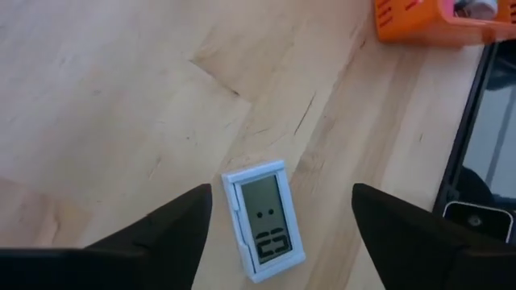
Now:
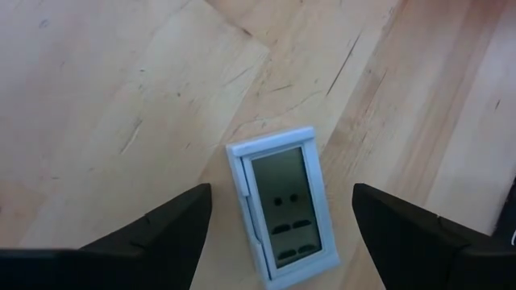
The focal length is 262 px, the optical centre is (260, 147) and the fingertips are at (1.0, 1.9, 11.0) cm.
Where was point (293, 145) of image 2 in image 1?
[269, 173]
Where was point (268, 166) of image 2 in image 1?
[253, 189]
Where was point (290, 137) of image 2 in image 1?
[267, 168]
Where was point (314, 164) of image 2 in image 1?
[285, 187]
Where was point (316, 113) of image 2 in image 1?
[286, 148]
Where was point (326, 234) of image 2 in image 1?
[295, 238]
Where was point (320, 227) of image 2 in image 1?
[290, 233]
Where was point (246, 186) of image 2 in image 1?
[237, 203]
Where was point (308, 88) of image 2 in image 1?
[280, 130]
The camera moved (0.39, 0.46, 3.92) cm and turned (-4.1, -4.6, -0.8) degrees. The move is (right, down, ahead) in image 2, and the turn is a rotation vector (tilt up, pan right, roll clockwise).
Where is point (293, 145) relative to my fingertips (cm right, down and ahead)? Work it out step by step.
Match in image 1: (269, 173)
Lens distortion: small
With the camera's turn undone = (269, 173) rotated by (4.1, 4.6, 0.8) degrees = (290, 155)
Disparity in y = 155 − 145 = 10 px
Pixels from centre = 155 − 147 = 8 px
Depth = (focal length × move down − pixels from centre × move ahead) / disparity = (262 × 0.46 − 8 × 3.92) / 10 = (120.52 − 31.36) / 10 = 89.16 / 10 = 8.9 cm
Right of the camera = (x − centre x) × depth / focal length = (293 − 260) × 8.9 / 262 = 1.1 cm
Down from the camera = (y − centre y) × depth / focal length = (145 − 147) × 8.9 / 262 = -0.1 cm
Offset = (right, down, depth) − fingertips = (1.1, -0.1, 8.9) − (1.0, 1.9, 11.0) = (0.1, -2.0, -2.1) cm
Between the fingers? no
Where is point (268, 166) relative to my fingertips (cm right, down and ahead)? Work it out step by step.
Match in image 1: (253, 189)
Lens distortion: small
With the camera's turn undone = (253, 189) rotated by (4.1, 4.6, 0.8) degrees = (274, 170)
Disparity in x = 274 − 268 = 6 px, too small to triangulate
Depth ≈ 9.3 cm
Right of the camera = (x − centre x) × depth / focal length = (268 − 260) × 9.3 / 262 = 0.3 cm
Down from the camera = (y − centre y) × depth / focal length = (166 − 147) × 9.3 / 262 = 0.7 cm
Offset = (right, down, depth) − fingertips = (0.3, 0.7, 9.3) − (1.0, 1.9, 11.0) = (-0.7, -1.2, -1.7) cm
Between the fingers? maybe
